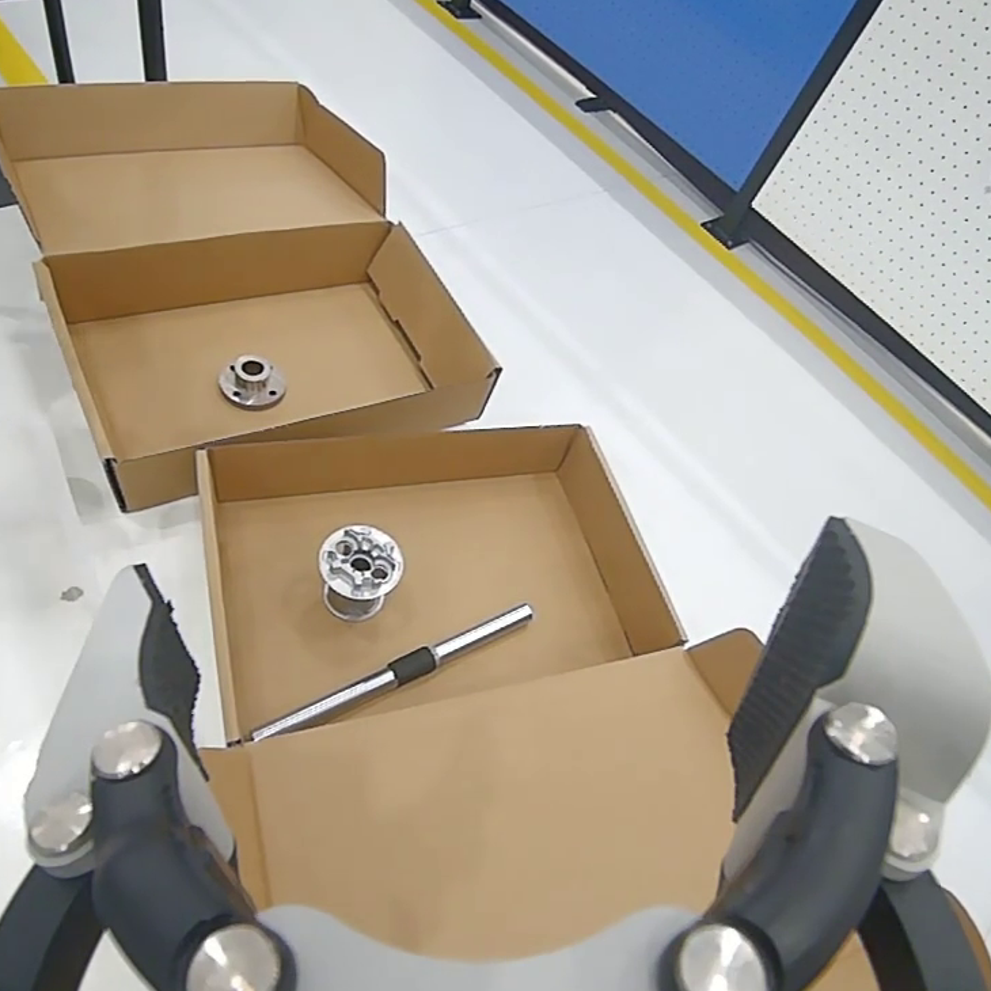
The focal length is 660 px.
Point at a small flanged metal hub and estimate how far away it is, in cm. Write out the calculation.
Location: (356, 561)
Edge pixels: (361, 526), (361, 619)
Apparent size = 619 - 526 = 93 px
Actual size ≈ 6.6 cm
Depth = focal length × actual size / apparent size = 660 × 6.6 / 93 = 46.8 cm
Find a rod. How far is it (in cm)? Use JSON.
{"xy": [422, 661], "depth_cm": 46.0}
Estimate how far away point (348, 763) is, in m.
0.360
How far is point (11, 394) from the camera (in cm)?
49.2
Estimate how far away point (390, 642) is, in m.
0.471
